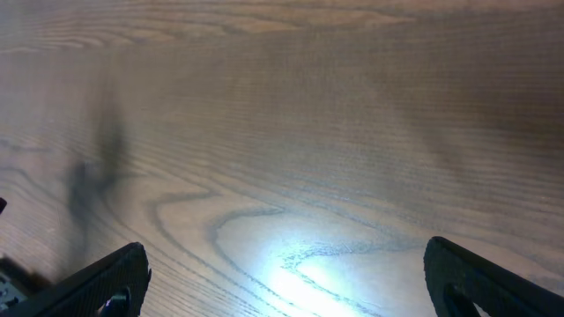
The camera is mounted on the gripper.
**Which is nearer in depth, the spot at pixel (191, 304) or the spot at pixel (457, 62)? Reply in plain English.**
Weighing the spot at pixel (191, 304) against the spot at pixel (457, 62) for camera distance, the nearer is the spot at pixel (457, 62).

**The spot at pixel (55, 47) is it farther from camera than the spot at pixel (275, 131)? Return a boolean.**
true

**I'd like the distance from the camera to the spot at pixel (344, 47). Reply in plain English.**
The spot at pixel (344, 47) sits 10.3 inches from the camera.

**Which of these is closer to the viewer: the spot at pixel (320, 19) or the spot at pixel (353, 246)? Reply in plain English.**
Between the spot at pixel (320, 19) and the spot at pixel (353, 246), the lens is nearest to the spot at pixel (353, 246).

